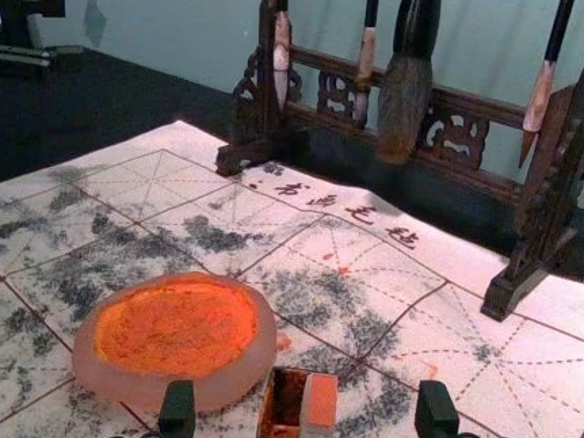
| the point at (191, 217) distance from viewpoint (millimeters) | 398 |
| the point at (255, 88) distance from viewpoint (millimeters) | 446 |
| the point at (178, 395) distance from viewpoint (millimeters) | 152 |
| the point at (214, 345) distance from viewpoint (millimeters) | 263 |
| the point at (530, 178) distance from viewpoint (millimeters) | 309 |
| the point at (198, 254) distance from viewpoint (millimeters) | 357 |
